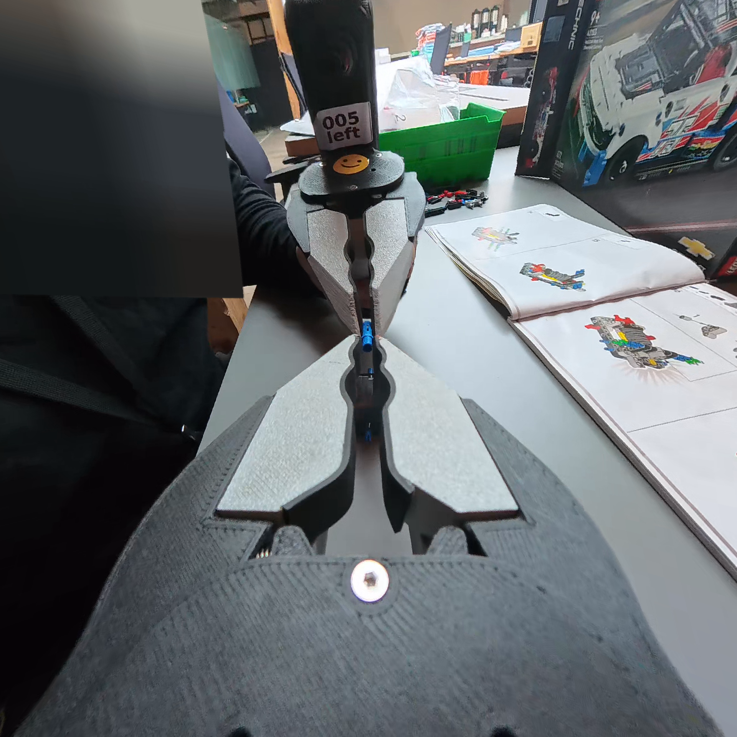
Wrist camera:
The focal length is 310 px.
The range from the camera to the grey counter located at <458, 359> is 27.3 centimetres.
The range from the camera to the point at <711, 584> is 14.5 centimetres.
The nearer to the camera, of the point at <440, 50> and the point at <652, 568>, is the point at <652, 568>.
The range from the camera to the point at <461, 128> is 54.5 centimetres.
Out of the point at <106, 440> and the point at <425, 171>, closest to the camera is the point at <106, 440>.
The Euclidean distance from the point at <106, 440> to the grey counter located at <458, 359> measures 27.5 centimetres.
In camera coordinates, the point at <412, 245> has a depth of 17.9 centimetres.
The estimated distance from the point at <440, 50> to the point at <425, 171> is 315.6 centimetres.
